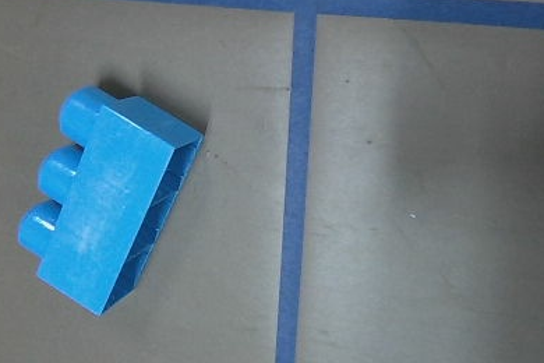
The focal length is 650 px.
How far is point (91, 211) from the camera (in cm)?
29.1
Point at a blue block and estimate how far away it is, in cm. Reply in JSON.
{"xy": [113, 189], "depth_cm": 28.5}
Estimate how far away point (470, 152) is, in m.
0.273
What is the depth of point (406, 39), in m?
0.268
